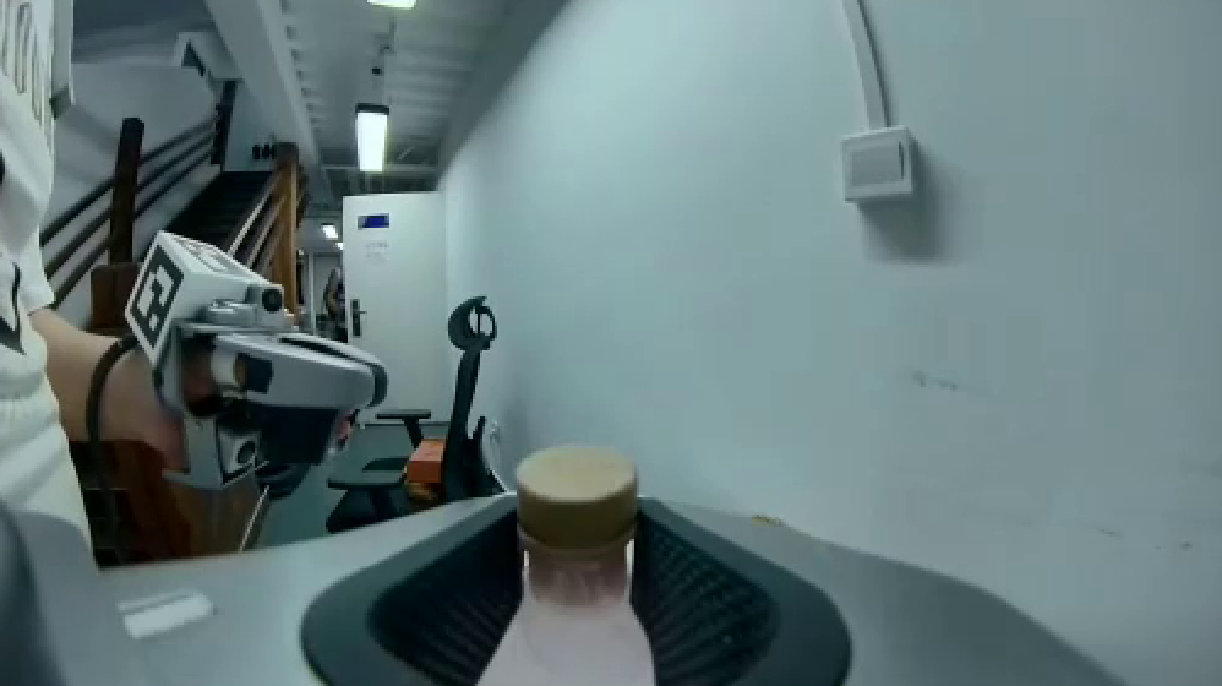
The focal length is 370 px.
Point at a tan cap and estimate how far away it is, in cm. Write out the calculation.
Location: (581, 491)
Opposite edges: (517, 499), (635, 499)
Span in the image = 635 - 517 = 118 px
Physical span ≈ 3.1 cm
Distance from the camera = focal length · physical span / span in the image = 370 · 3.1 / 118 = 9.7 cm
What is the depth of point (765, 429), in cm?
59.1
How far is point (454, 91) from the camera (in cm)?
245.5
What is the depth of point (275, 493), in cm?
180.7
